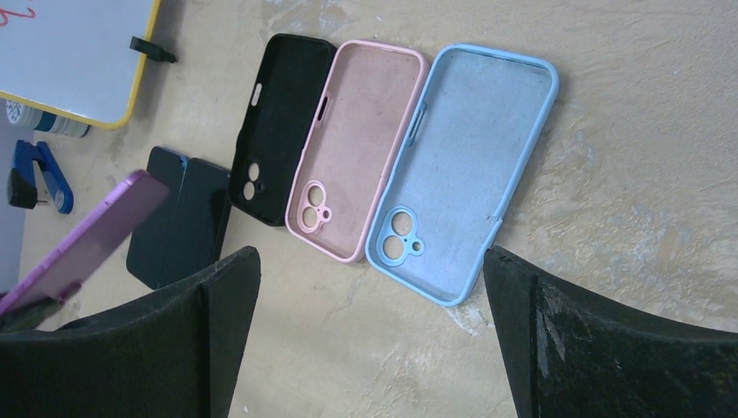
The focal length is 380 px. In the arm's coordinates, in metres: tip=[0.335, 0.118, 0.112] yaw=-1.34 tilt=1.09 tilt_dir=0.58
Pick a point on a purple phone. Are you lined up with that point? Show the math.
Purple phone: at (82, 239)
Spot straight below the gripper: (460, 251)
Offset right in the picture ≈ -0.246 m
Offset up in the picture ≈ 0.008 m
Picture right, in the arm's axes = (cos(yaw), sin(yaw)) = (cos(-1.34), sin(-1.34)) = (0.229, -0.973)
Picture up, in the arm's axes = (-sin(yaw), cos(yaw)) = (0.973, 0.229)
Move = offset right × picture right + offset up × picture up = -0.246 × (0.229, -0.973) + 0.008 × (0.973, 0.229) = (-0.049, 0.241) m
New position = tip + move = (0.335, 0.118) + (-0.049, 0.241) = (0.286, 0.359) m
Distance to move = √((-0.049)² + 0.241²) = 0.246 m
Lined up (within 0.02 m)? 0.246 ≥ 0.02, so no
